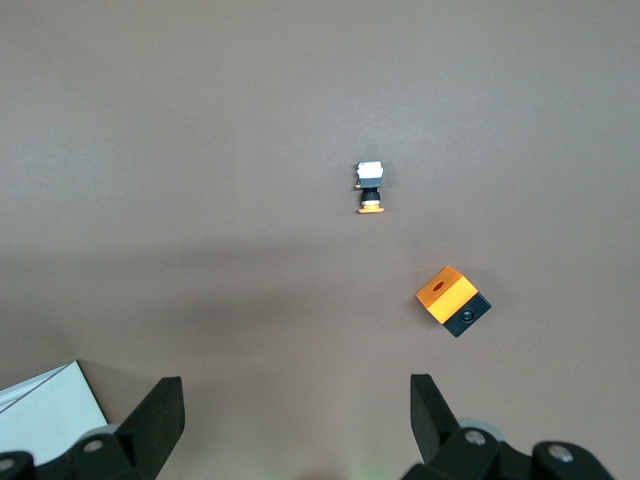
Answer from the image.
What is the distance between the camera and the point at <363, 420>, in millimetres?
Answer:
Estimated at 675 mm.
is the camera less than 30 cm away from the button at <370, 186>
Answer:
Nope.
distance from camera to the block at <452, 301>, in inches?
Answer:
Its depth is about 22 in.
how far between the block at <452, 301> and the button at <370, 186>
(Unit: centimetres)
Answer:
About 21 cm.
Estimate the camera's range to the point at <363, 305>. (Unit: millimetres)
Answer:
Looks like 642 mm.
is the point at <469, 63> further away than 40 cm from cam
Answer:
Yep.
